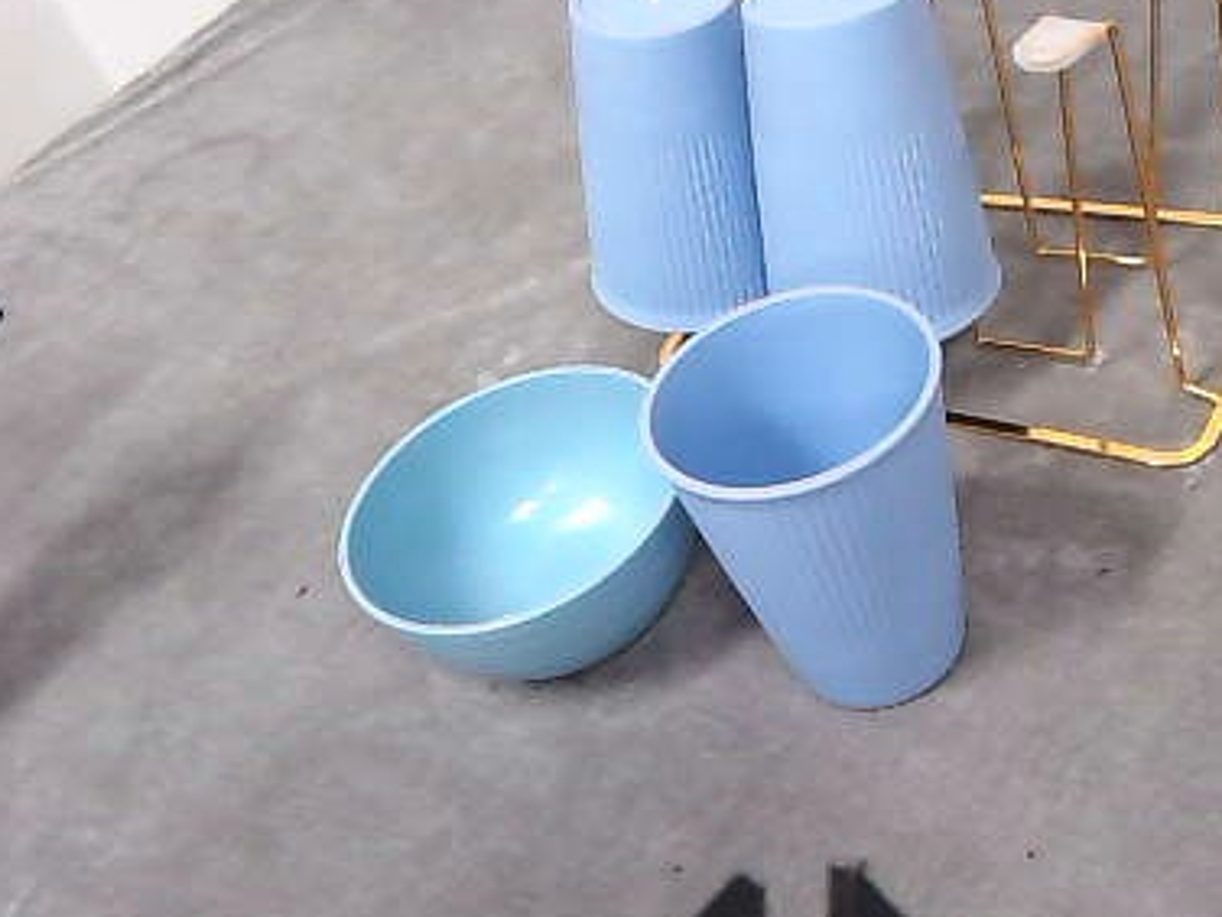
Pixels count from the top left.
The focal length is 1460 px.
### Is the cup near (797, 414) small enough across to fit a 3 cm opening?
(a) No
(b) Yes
(a) No

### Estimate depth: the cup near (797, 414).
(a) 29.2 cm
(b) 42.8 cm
(b) 42.8 cm

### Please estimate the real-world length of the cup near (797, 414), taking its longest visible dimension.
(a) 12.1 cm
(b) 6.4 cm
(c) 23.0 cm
(a) 12.1 cm

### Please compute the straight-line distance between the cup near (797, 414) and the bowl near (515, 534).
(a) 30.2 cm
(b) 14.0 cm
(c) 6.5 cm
(b) 14.0 cm

